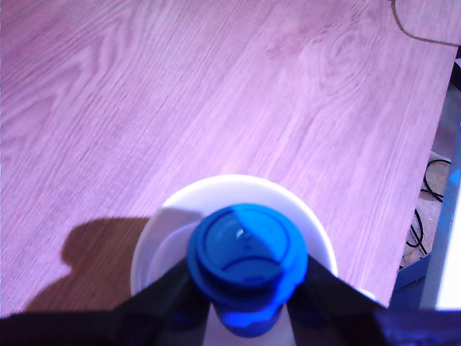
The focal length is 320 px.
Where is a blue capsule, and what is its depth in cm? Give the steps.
Position in the image: (247, 249)
Endpoints: (206, 295), (299, 230)
Apparent size = √((299 - 206)² + (295 - 230)²) = 113 px
Actual size ≈ 3.0 cm
Depth = focal length × actual size / apparent size = 320 × 3.0 / 113 = 8.5 cm
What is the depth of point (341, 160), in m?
0.247
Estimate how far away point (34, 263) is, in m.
0.199
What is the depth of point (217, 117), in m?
0.255
